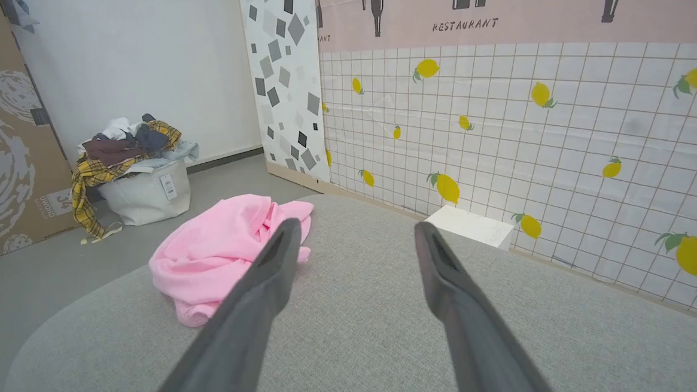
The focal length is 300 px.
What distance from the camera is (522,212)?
2.710ft

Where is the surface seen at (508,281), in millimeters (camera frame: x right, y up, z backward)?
(184, -99, -339)

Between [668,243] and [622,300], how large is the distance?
0.508 metres

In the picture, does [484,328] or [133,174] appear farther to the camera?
[133,174]

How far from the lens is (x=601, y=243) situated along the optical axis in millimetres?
712

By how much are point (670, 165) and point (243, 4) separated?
63.16 inches

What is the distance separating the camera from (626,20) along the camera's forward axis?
0.561m

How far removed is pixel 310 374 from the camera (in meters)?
0.245

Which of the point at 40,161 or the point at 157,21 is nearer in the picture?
the point at 40,161

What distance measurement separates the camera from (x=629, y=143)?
2.028 feet

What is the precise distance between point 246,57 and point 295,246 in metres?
2.047

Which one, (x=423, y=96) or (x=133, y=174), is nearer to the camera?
(x=423, y=96)

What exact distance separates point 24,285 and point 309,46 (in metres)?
1.371

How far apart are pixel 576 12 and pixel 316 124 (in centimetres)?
93.2

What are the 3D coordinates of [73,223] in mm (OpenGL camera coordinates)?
(-1278, -128, -1328)

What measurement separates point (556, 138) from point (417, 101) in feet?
1.298

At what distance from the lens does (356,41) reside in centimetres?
101.0

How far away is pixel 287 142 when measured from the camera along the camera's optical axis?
149.9cm

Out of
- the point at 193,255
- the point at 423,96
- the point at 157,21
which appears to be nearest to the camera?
the point at 193,255

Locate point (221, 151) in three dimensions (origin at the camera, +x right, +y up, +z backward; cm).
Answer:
(-82.8, 29.4, -193.3)

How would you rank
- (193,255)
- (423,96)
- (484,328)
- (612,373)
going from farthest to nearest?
1. (423,96)
2. (193,255)
3. (612,373)
4. (484,328)

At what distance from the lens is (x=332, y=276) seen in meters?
0.357

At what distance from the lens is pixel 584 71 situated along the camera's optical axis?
2.078 feet
